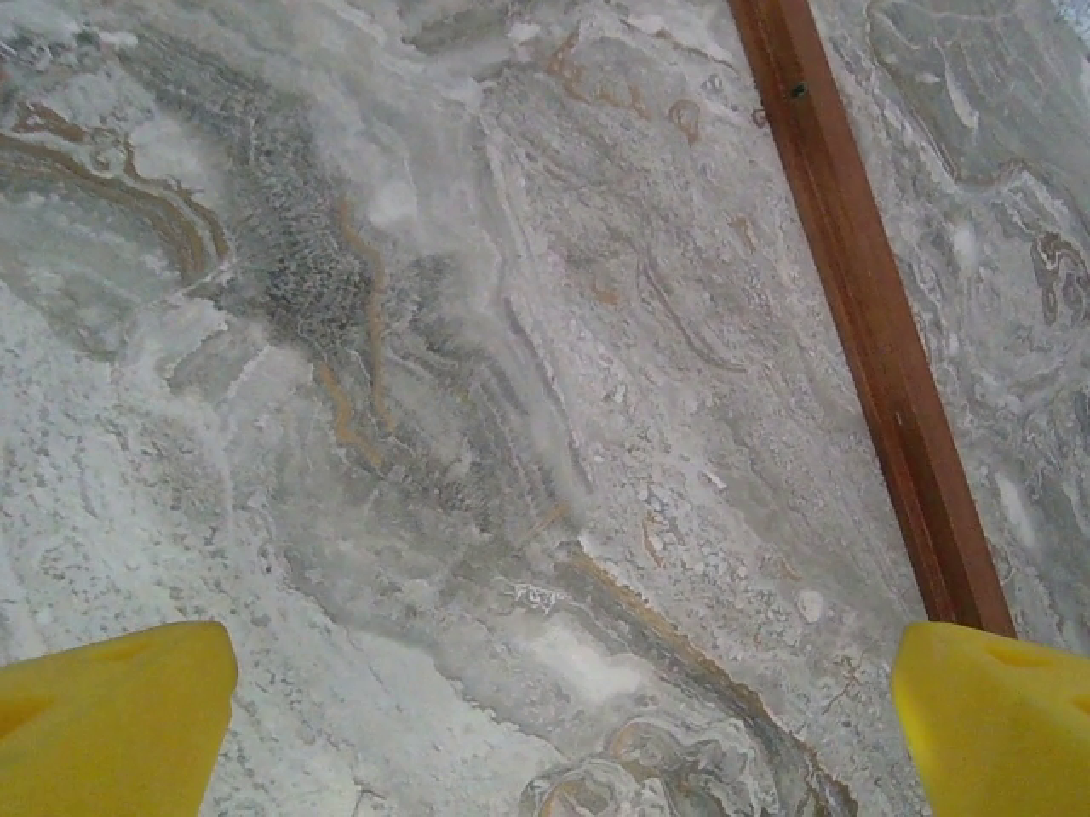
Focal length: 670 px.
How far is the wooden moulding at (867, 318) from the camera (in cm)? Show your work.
Real span ≈ 2.4 cm
Opposite edges: (838, 328), (908, 305)
Span in the image = √((908 − 838)² + (328 − 305)²) = 74 px
Depth = focal length × real span / span in the image = 670 × 2.4 / 74 = 21.7 cm
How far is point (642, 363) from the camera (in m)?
0.204
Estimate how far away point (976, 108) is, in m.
0.298
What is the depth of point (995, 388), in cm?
27.1
